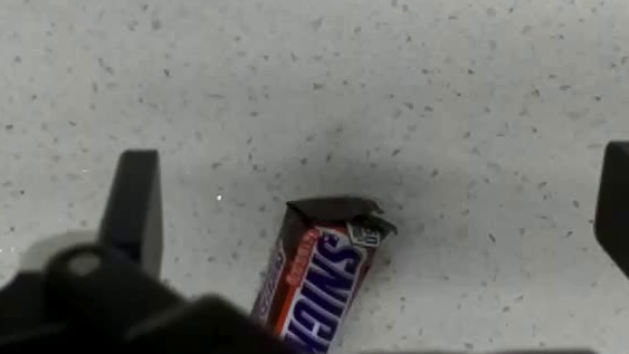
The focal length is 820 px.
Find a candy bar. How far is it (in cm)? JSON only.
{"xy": [326, 273], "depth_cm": 27.0}
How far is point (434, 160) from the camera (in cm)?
28.8
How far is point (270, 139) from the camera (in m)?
0.28
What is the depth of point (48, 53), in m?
0.27
